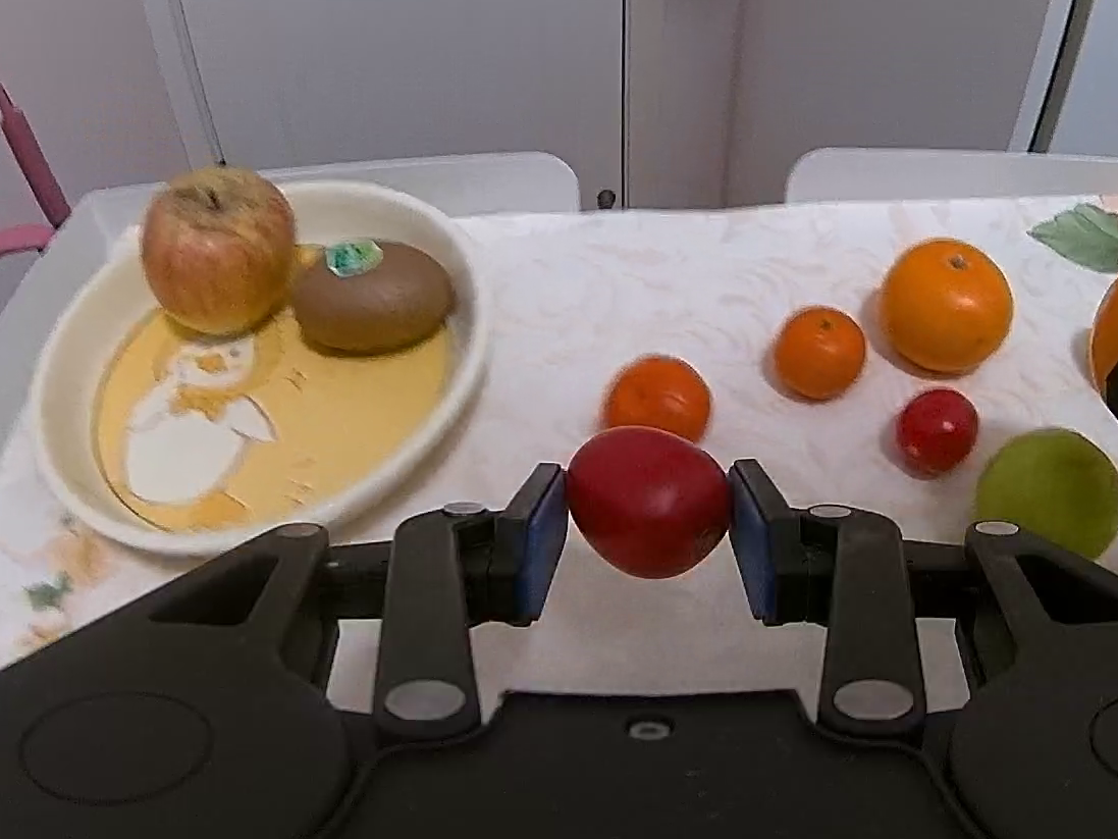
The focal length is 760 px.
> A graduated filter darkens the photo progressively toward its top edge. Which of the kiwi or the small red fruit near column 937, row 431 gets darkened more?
the kiwi
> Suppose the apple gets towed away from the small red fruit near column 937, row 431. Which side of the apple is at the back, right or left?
right
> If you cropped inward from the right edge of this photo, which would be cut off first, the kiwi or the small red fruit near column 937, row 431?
the small red fruit
